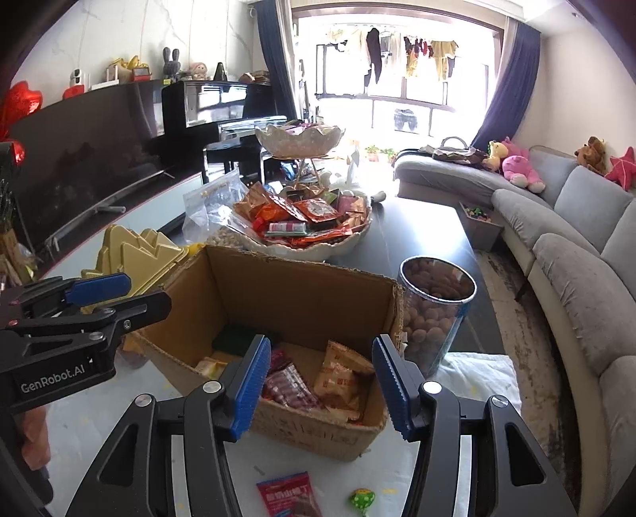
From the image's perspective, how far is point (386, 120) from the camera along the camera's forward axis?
130.80 inches

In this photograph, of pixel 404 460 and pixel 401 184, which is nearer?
pixel 404 460

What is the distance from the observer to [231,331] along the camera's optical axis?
340mm

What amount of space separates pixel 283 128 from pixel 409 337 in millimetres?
408

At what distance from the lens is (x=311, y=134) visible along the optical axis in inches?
15.67

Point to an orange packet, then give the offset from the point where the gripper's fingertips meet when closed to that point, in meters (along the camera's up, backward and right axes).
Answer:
(336,378), offset (-0.077, -0.121, 0.015)

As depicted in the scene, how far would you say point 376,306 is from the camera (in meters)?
0.25

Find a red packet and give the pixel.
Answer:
(290, 495)

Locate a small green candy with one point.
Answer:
(363, 499)

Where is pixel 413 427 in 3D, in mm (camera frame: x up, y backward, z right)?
(-48, -62, 29)

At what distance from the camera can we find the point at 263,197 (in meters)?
0.49

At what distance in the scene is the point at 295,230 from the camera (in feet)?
1.38

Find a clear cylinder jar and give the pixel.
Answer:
(435, 306)

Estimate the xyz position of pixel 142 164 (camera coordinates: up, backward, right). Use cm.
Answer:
(83.3, -135.5, -135.5)

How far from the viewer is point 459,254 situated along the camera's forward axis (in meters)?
0.56

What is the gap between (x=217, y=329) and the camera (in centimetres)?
32.7

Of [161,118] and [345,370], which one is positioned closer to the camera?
[345,370]

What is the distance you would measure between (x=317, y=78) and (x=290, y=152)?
4.00 m

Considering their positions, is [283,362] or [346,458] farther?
[283,362]

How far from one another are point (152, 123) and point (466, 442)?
2288 mm

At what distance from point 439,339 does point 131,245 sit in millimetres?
430
